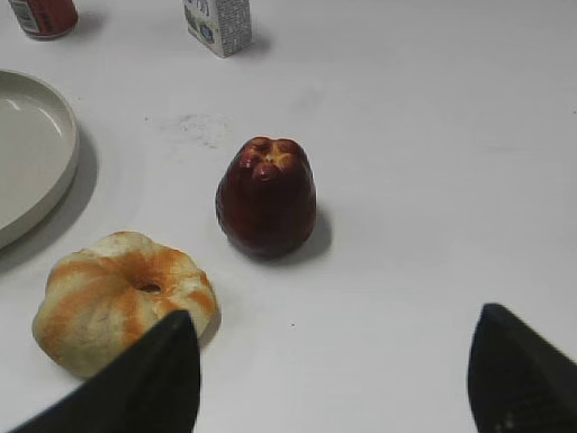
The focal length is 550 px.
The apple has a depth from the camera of 345 millimeters.
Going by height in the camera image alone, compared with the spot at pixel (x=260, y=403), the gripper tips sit higher.
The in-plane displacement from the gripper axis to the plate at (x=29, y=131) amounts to 241 millimeters left and 34 millimeters down.
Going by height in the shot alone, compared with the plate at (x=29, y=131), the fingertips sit lower.
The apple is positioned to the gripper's left.
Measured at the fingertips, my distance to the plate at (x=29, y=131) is 426 millimeters.
